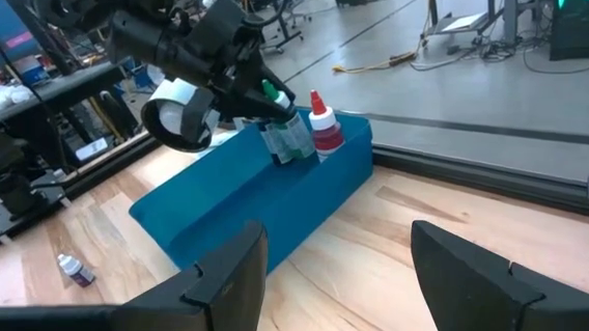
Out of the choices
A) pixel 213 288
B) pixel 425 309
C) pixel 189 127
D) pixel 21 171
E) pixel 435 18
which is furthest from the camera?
pixel 435 18

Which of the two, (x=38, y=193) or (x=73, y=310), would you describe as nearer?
(x=73, y=310)

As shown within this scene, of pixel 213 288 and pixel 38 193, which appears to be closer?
pixel 213 288

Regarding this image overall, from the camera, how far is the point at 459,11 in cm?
333.4

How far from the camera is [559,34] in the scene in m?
2.145

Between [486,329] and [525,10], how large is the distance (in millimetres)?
3273

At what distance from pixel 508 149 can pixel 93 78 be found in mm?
1851

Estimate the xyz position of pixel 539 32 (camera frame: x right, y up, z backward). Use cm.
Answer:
(191.9, 103.9, -256.1)

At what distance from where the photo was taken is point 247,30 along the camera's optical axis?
399 millimetres

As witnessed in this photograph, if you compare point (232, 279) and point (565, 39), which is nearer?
point (232, 279)

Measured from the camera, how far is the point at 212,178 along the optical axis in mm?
460

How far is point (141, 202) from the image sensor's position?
408mm

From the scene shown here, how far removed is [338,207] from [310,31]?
4.676 metres

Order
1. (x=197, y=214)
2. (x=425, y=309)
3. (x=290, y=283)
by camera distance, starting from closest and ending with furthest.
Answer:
(x=425, y=309) < (x=290, y=283) < (x=197, y=214)

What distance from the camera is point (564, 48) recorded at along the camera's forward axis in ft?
7.087

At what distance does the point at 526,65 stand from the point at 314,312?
2.708 meters

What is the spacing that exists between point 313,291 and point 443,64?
9.616 feet

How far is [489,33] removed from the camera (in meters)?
2.941

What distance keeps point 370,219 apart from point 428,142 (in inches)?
69.31

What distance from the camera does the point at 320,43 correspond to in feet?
13.456

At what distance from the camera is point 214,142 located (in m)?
0.613

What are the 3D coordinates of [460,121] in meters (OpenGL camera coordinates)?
(1.018, 0.266, -2.016)

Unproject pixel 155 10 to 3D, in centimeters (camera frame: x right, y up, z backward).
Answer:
(-14.3, 15.8, -35.3)
